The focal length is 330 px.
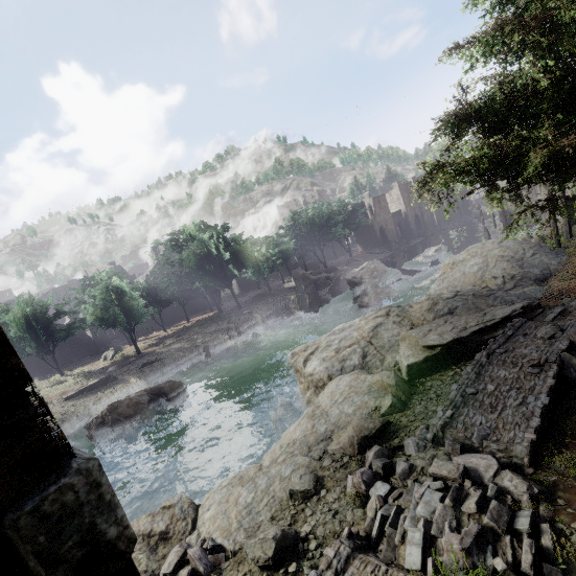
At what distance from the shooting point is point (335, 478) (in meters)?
8.19

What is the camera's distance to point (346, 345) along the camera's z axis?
52.8 feet

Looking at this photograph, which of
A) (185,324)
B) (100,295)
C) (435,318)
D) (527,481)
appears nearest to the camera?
(527,481)

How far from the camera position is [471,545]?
4863mm

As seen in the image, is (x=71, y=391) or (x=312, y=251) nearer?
(x=71, y=391)

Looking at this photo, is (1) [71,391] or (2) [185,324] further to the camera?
(2) [185,324]

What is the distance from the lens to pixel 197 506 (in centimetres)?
985

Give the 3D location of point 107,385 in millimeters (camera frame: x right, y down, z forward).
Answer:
(-15239, 8188, 28614)

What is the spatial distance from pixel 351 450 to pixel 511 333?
21.4 ft

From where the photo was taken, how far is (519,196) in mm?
12381

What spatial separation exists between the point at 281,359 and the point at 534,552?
22671 mm

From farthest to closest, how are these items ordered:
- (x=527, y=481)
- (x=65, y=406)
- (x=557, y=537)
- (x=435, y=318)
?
(x=65, y=406)
(x=435, y=318)
(x=527, y=481)
(x=557, y=537)

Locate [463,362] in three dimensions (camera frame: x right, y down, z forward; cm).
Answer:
(620, 261, 1177)

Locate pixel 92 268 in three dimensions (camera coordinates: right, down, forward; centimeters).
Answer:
(-3532, -364, 6093)

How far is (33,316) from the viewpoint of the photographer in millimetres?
32390

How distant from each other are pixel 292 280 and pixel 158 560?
43.5m

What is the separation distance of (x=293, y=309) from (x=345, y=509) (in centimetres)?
3394

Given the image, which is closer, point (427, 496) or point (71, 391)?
point (427, 496)

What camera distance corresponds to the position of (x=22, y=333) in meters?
30.1

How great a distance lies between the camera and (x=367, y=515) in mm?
6702

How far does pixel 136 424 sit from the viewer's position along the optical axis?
20381 millimetres

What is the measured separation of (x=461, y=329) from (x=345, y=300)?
24202 mm

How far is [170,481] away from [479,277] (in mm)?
19165
